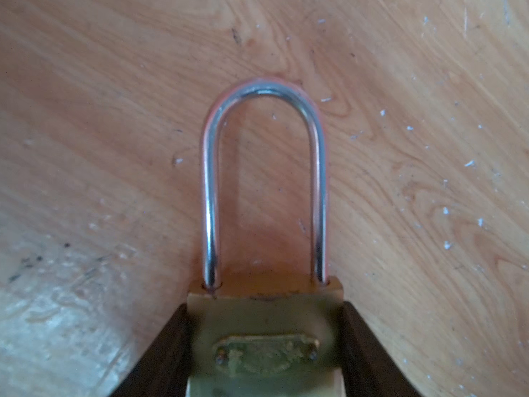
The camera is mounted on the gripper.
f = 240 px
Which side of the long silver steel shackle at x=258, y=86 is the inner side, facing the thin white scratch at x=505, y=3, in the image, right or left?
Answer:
right
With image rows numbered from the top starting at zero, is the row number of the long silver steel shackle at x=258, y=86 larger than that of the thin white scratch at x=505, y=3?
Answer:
yes
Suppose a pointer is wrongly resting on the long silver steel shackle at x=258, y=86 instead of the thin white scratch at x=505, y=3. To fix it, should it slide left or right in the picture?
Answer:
right
